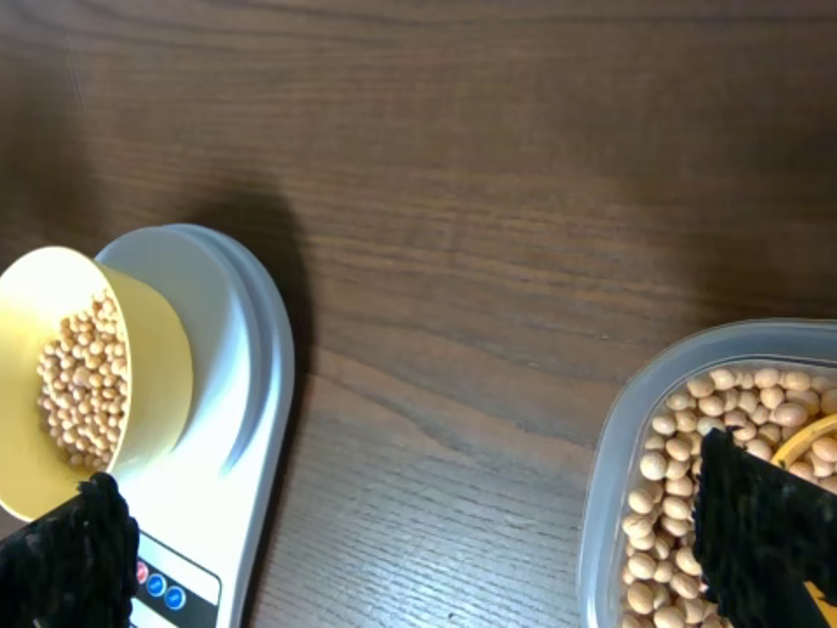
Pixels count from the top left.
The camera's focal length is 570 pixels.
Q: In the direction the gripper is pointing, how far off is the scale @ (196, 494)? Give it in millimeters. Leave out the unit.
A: 143
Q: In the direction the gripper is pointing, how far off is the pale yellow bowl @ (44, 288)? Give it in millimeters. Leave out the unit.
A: 177
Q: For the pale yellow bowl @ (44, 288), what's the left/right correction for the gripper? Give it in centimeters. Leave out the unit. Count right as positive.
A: -16.9
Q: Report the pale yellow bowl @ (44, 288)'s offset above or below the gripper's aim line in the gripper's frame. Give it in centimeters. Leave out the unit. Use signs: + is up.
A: -3.1
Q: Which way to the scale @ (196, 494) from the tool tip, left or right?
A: left
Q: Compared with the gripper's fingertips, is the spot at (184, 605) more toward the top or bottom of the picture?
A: bottom
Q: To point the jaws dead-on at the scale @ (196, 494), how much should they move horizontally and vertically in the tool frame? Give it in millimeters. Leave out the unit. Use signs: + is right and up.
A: [-98, -127]
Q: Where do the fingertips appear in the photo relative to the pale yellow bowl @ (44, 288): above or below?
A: below
